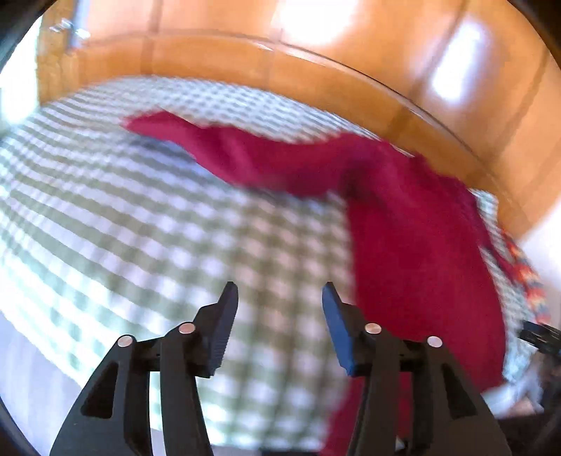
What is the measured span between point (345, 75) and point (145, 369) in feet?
2.09

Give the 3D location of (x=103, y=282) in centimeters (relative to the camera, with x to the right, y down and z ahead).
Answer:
(-19.1, 5.1, 17.0)

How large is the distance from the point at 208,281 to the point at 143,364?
6.05 inches

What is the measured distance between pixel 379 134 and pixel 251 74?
40.1cm

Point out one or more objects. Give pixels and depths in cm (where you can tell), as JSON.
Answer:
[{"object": "green-and-white checked cover", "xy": [122, 210], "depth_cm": 22.7}, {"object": "dark red long-sleeved sweater", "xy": [403, 227]}]

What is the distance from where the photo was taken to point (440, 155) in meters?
0.53

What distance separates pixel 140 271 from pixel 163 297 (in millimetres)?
42

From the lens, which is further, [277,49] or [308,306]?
[277,49]

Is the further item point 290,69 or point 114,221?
point 290,69

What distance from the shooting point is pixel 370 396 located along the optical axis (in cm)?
4.6

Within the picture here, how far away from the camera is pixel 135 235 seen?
0.708 ft

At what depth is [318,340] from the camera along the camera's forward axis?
0.674 ft

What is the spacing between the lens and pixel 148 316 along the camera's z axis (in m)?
0.17

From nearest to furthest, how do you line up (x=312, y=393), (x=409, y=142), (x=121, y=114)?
(x=312, y=393) < (x=121, y=114) < (x=409, y=142)

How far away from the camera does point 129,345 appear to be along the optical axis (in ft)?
0.20

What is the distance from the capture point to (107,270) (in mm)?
180

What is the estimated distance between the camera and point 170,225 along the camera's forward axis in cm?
23.9

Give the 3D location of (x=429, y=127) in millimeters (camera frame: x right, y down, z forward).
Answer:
(450, -326, 475)
